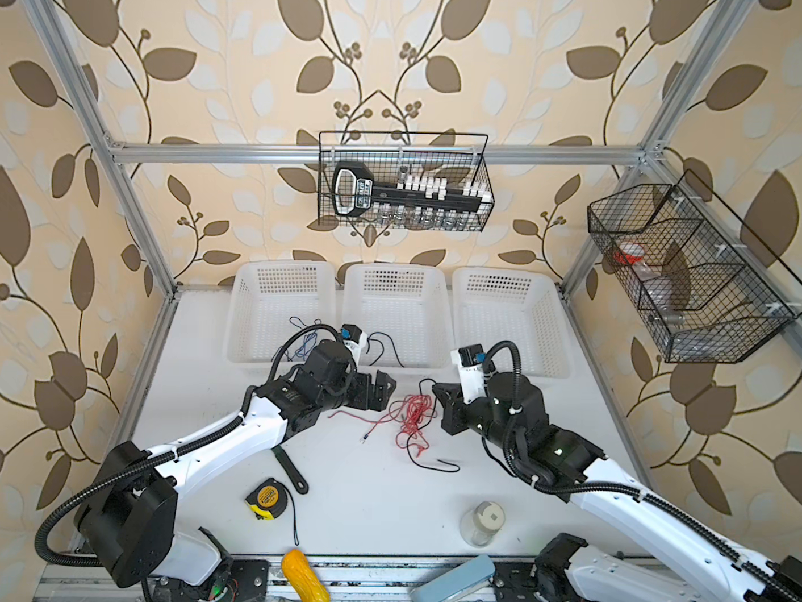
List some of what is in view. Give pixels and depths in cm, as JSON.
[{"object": "yellow black tape measure", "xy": [270, 498], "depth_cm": 81.9}, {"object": "back black wire basket", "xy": [367, 179], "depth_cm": 83.2}, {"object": "red small object in basket", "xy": [633, 260], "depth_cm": 82.2}, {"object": "side black wire basket", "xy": [708, 291], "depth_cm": 73.6}, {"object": "black socket set rail", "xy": [356, 191], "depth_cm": 85.5}]
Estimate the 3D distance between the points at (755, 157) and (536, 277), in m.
0.47
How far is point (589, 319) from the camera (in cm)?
118.7
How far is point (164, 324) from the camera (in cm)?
120.5
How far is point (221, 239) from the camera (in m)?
1.13
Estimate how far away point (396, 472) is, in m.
0.89
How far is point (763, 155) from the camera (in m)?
0.69
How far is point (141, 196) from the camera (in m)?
1.04
